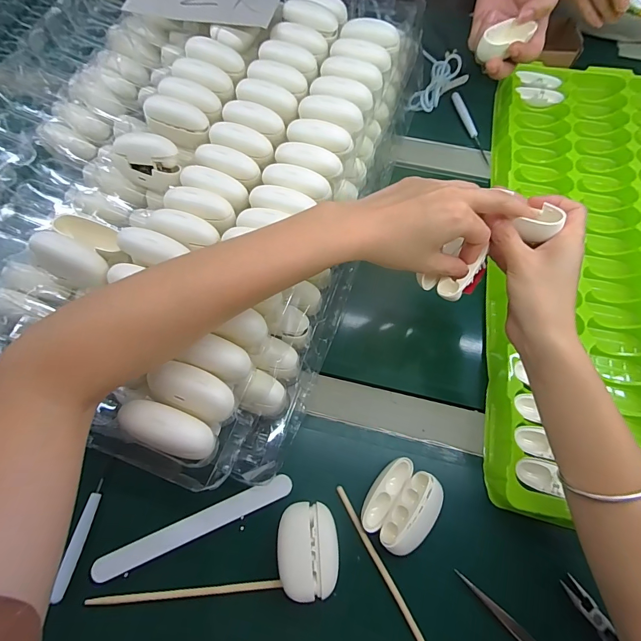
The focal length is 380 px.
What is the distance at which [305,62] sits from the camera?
41.7cm

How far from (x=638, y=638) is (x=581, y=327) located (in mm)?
255

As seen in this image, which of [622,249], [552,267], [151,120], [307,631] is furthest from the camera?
[622,249]

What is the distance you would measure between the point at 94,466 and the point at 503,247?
1.297 feet

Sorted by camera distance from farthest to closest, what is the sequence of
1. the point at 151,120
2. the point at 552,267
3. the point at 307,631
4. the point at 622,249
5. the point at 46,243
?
the point at 622,249 → the point at 151,120 → the point at 307,631 → the point at 46,243 → the point at 552,267

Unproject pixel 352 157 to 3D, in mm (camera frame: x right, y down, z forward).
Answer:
(33, -167, 387)

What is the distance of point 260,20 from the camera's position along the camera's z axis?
42.3 cm

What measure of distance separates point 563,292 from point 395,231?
0.418 feet

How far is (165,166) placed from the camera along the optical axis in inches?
14.51

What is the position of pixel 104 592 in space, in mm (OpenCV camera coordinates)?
(-176, 222, 308)

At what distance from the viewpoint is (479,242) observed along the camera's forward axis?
288mm

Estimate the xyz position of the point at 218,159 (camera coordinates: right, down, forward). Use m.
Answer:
(-0.098, -0.155, 0.364)

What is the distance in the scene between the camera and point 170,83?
1.269 ft

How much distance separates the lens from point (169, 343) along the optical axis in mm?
239

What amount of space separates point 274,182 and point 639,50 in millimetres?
666

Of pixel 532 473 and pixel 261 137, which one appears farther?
pixel 261 137

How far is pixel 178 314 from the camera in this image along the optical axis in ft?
0.749

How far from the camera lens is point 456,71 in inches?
21.47

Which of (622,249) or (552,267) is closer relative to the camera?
(552,267)

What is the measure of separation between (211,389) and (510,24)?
1.553 feet

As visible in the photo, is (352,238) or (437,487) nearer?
(352,238)

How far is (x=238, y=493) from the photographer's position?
1.099 ft

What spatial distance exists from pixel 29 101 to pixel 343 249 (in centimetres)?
42.6
